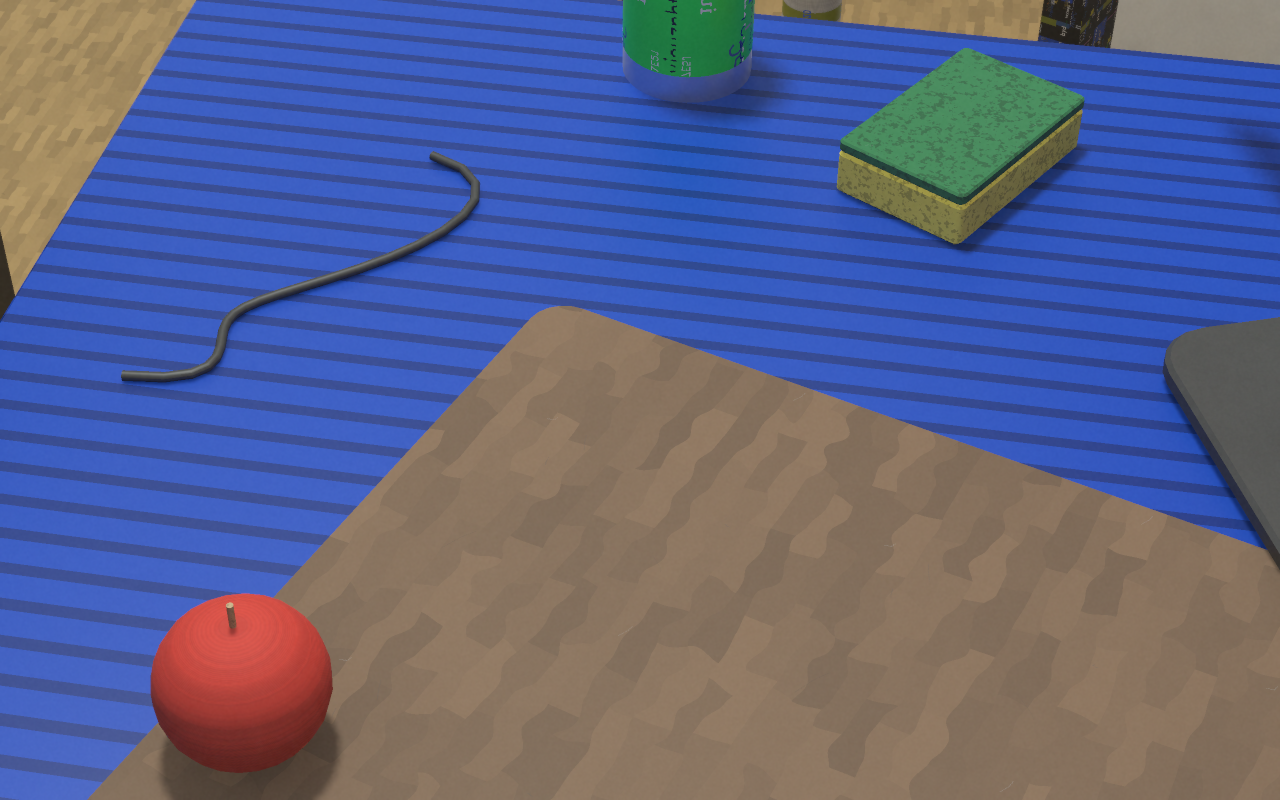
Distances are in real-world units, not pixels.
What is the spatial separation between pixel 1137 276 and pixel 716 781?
353 millimetres

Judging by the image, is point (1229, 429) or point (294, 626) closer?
point (294, 626)

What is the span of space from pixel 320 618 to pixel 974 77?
0.437m

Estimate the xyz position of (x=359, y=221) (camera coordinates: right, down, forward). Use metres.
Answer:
(-0.130, -0.083, 1.019)

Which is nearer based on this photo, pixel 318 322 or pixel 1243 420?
pixel 1243 420

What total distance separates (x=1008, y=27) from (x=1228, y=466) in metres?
1.950

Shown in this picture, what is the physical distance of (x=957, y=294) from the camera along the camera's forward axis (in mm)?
983

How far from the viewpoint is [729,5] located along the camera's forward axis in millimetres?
1066

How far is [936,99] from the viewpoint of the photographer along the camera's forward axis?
104.8cm

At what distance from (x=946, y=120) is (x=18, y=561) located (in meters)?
0.468

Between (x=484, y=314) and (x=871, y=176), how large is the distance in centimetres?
19.4

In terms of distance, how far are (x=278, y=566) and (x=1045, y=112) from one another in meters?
0.431

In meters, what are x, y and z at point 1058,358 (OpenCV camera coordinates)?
(0.181, -0.018, 0.951)

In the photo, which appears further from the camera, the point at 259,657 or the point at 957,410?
the point at 957,410

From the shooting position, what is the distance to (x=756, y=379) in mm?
934

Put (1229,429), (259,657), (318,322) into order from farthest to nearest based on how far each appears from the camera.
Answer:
(318,322)
(1229,429)
(259,657)

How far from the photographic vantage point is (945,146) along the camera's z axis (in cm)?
101.9

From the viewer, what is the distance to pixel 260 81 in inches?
43.56

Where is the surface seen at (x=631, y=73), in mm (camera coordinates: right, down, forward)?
(-4, -164, 1104)

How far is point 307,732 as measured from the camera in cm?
75.5

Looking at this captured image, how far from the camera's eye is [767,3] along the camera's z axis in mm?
2794

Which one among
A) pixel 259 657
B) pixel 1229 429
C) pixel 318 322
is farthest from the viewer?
pixel 318 322

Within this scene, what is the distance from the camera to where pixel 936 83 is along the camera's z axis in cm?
105.9
